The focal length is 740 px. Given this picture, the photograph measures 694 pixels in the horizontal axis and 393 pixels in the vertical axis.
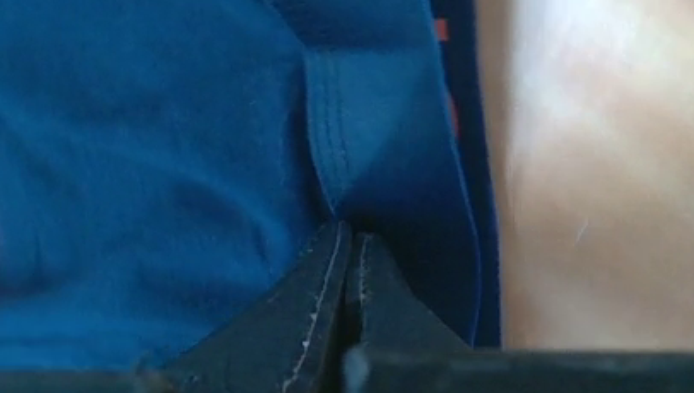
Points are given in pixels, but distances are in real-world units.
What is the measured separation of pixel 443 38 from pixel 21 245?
15.0 centimetres

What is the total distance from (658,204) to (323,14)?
7.0cm

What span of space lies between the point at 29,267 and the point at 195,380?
165 millimetres

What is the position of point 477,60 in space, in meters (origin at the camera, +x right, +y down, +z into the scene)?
(0.024, -0.025, 0.132)

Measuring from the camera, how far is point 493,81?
5.18 inches

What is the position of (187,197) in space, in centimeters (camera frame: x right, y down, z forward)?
(-3.9, 0.0, 18.1)

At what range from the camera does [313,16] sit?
0.462 ft

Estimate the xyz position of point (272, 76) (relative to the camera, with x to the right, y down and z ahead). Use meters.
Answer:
(-0.016, -0.026, 0.157)

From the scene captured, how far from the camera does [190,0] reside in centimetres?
16.0

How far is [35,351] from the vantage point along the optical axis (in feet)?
0.759

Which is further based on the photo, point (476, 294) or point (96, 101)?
point (96, 101)

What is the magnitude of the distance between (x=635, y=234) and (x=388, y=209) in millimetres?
46

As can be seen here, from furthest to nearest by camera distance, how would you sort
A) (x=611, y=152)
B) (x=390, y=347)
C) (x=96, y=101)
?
(x=96, y=101)
(x=611, y=152)
(x=390, y=347)

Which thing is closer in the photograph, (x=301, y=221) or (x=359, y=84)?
(x=359, y=84)

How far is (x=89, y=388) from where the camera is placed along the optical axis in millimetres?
34

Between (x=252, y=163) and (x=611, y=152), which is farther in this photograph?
(x=252, y=163)

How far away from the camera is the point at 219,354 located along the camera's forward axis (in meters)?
0.085

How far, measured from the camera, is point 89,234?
20.3 centimetres

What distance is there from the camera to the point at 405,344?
86 mm

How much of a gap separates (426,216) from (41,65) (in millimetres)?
111

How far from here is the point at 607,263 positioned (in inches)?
5.14

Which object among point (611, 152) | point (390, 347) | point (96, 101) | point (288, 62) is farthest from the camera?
point (96, 101)

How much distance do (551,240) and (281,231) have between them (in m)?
0.062
